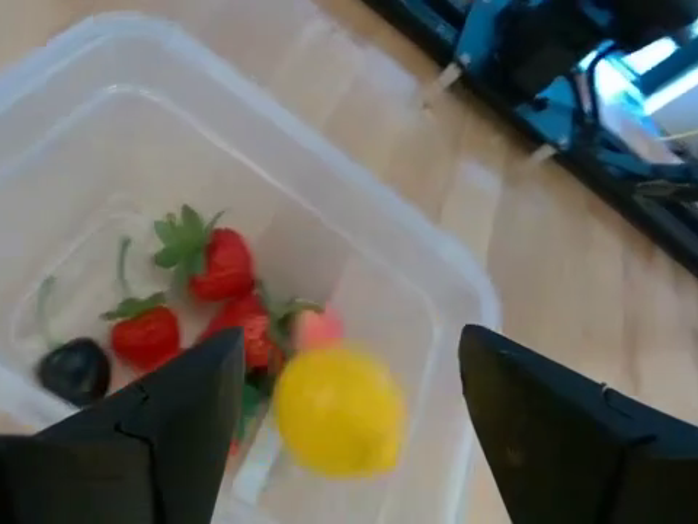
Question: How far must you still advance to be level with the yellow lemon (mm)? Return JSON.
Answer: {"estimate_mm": 42}

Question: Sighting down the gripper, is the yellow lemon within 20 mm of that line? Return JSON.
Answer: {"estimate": false}

